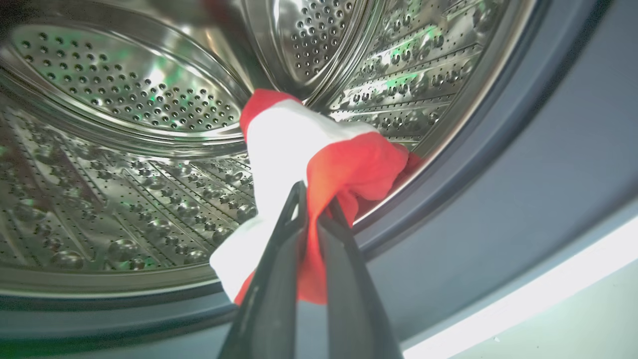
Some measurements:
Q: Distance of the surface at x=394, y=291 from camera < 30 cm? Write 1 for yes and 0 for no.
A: 1
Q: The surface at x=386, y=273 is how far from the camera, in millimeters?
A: approx. 175 mm
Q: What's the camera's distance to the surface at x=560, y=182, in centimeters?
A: approx. 11.7 cm
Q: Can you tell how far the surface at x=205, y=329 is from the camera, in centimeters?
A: approx. 15.9 cm
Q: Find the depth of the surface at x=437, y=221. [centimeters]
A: approx. 16.9 cm
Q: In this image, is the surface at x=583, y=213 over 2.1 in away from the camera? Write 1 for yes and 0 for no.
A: 1
